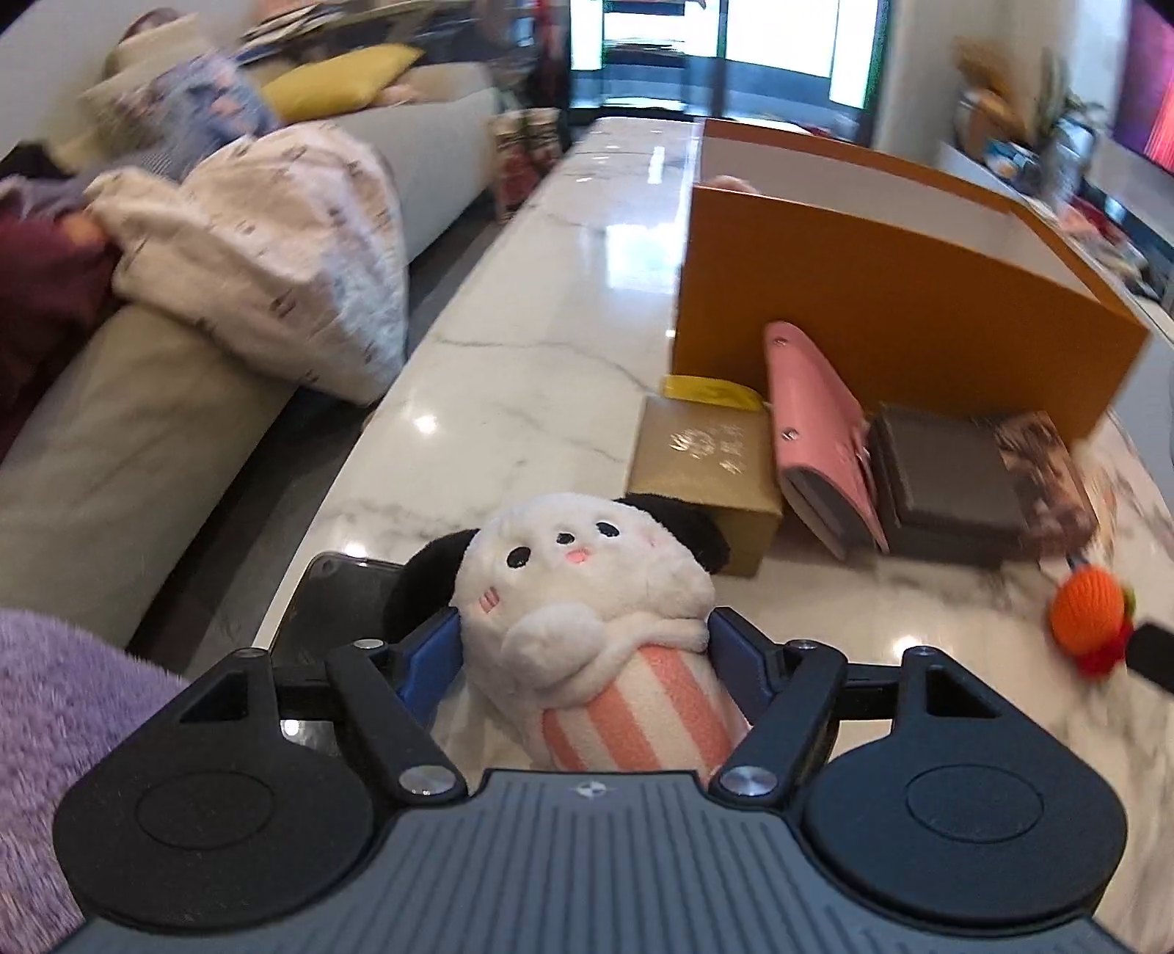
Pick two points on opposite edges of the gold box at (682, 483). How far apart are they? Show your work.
Actual size ≈ 5.9 cm
Edges: (628, 476), (780, 497)
Size in pixels = sqrt((780 - 628)^2 + (497 - 476)^2) = 153 px
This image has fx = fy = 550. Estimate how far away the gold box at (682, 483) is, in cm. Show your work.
Depth = focal length * actual size / size in pixels = 550 * 5.9 / 153 = 21.2 cm
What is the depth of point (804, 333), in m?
0.258
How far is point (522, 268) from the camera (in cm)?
41.3
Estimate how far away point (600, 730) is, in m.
0.124
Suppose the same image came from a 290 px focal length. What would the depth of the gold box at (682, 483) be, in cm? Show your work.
Depth = focal length * actual size / size in pixels = 290 * 5.9 / 153 = 11.2 cm
